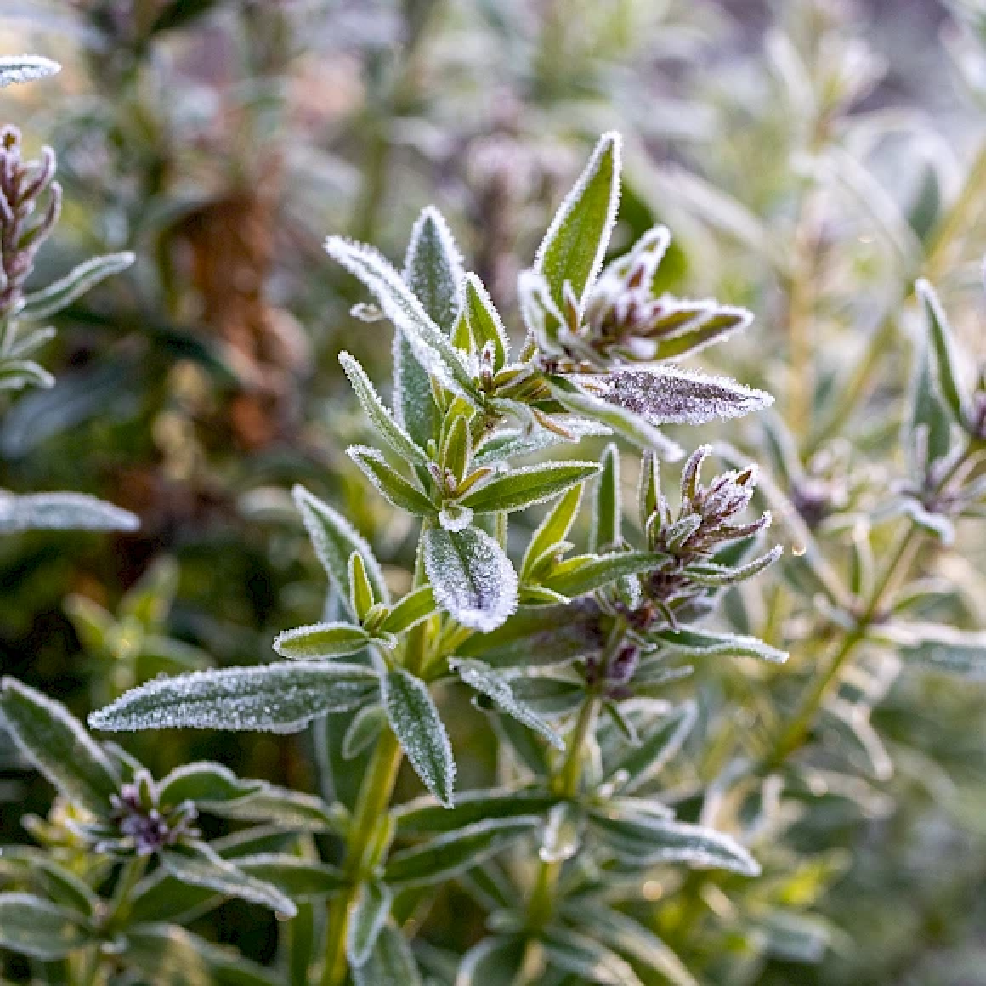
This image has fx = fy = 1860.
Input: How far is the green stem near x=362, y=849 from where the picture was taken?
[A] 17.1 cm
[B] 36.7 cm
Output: A
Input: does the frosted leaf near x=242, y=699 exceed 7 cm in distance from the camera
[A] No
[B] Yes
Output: B
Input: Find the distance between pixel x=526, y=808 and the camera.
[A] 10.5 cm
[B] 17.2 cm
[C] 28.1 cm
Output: B
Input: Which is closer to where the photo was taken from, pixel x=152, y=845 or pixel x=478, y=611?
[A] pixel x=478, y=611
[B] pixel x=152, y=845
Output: A
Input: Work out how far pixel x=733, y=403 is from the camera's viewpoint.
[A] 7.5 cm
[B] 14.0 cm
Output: B
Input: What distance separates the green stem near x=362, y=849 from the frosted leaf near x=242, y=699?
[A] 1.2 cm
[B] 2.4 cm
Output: B
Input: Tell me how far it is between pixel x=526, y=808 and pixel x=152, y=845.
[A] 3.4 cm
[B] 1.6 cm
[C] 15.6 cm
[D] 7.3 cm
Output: A
